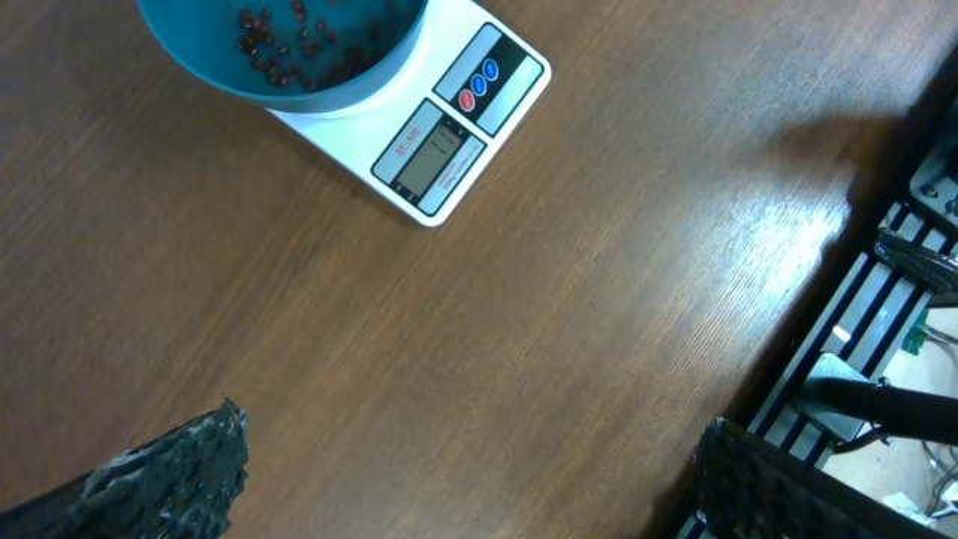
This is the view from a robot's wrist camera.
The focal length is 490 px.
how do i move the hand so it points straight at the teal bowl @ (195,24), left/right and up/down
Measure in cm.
Left: 17.5 cm, up: 7.7 cm

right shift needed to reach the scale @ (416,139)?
No

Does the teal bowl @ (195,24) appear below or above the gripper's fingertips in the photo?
Above

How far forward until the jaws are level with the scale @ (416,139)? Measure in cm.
28.0 cm

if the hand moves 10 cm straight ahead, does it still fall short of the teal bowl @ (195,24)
Yes

